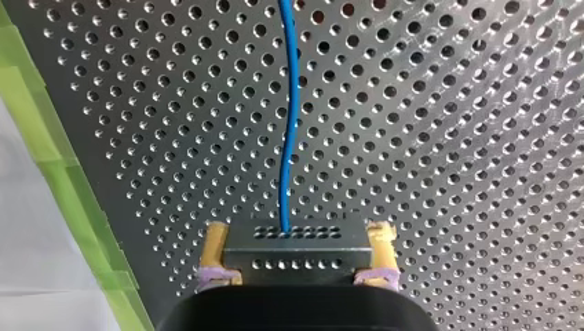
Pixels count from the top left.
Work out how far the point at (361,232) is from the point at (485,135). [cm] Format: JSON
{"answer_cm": 23}
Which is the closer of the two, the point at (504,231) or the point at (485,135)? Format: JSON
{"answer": "point at (485,135)"}
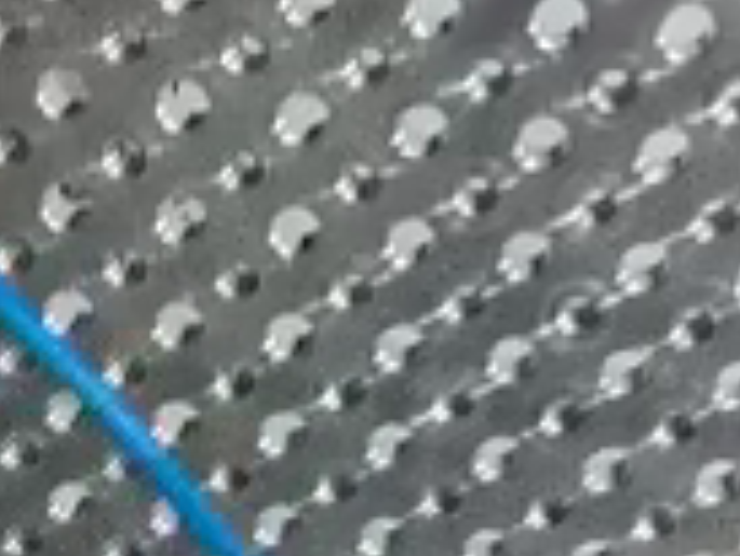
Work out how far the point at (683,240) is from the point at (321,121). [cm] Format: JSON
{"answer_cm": 6}
